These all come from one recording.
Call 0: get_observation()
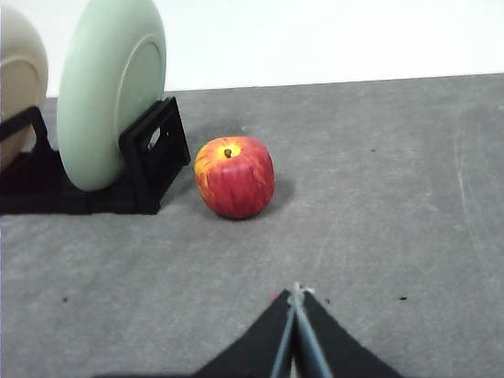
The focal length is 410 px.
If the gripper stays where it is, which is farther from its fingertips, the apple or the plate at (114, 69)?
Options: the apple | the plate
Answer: the plate
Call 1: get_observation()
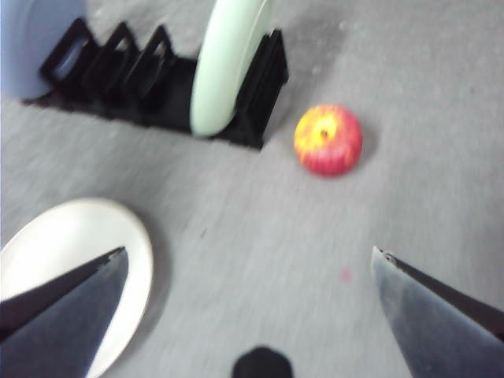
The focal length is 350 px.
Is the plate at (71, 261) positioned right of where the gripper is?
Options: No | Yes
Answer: No
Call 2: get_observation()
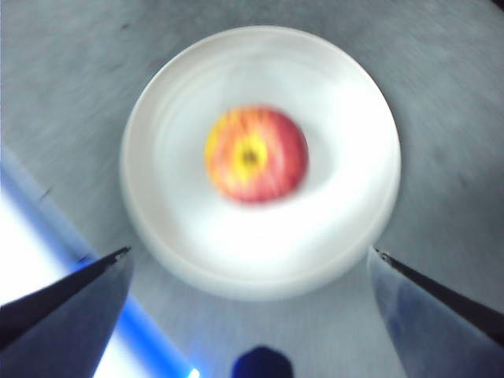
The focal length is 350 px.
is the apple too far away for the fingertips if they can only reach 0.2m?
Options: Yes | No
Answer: No
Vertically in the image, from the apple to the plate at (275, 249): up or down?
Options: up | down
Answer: down
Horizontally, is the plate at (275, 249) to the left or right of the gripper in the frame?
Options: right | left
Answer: right
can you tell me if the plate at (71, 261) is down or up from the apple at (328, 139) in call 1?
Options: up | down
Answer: down
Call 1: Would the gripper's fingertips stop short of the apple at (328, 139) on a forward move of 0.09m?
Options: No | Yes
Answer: Yes
